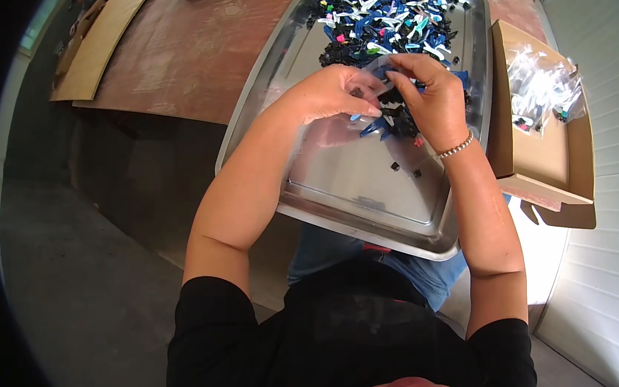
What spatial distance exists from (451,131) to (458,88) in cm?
4.9

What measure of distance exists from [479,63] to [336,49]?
26.7 centimetres

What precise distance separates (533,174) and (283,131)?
441 millimetres

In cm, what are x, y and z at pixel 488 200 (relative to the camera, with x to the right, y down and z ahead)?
(20.4, 1.0, 20.5)

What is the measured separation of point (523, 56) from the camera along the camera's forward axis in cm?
22.6

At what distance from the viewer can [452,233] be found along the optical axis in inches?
11.27

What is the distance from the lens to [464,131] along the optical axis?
0.205 m

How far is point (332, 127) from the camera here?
15.91 inches

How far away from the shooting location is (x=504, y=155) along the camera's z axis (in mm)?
240

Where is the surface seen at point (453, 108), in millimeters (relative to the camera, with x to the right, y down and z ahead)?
(146, -88, 189)

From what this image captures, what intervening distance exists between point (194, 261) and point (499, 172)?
435 millimetres

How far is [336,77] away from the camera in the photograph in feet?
0.831

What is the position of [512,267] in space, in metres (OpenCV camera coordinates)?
(0.255, 0.100, 0.195)

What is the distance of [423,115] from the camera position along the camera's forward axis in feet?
0.701

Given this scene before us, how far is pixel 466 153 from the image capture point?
202mm

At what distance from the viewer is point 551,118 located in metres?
0.259

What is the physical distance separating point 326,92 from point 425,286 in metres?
0.437
